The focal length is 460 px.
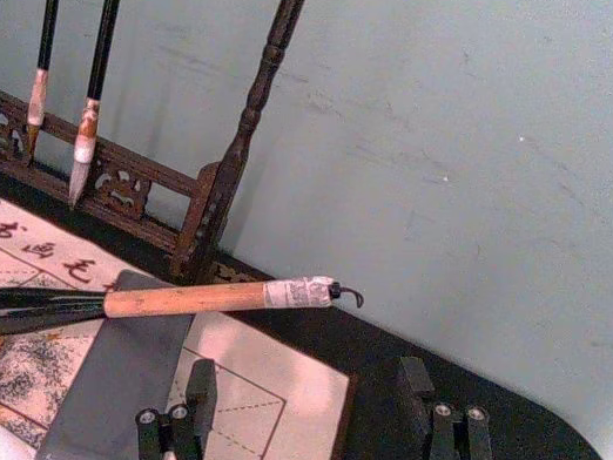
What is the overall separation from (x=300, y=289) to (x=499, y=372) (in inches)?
12.33

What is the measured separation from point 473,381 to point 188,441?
36.4 centimetres

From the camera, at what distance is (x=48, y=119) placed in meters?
0.313

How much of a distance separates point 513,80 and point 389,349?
24.7 cm

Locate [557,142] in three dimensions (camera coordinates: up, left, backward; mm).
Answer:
(67, -193, -362)

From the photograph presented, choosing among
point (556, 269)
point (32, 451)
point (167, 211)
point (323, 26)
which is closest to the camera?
point (32, 451)

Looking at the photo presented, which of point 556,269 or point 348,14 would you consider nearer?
point 348,14

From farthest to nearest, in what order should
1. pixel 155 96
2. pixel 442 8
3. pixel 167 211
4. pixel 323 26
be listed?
1. pixel 167 211
2. pixel 155 96
3. pixel 323 26
4. pixel 442 8

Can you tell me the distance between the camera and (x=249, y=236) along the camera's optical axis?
0.454 metres

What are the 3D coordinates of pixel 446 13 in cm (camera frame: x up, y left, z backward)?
(16.2, -10.4, -34.6)

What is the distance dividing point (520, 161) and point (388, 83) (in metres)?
0.122

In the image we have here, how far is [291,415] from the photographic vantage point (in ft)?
1.016

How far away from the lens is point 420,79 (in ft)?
1.202

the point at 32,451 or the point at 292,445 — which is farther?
the point at 292,445

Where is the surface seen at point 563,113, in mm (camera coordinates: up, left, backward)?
(88, -193, -353)

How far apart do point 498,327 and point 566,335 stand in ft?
0.185

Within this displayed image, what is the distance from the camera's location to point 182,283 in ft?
1.025

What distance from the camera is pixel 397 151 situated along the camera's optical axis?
0.391 m

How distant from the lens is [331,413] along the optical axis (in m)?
0.324

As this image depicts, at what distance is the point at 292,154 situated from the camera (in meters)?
0.414

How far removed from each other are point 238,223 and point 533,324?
28.6 cm

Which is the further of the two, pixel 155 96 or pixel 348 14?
pixel 155 96

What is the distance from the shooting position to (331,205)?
422 millimetres
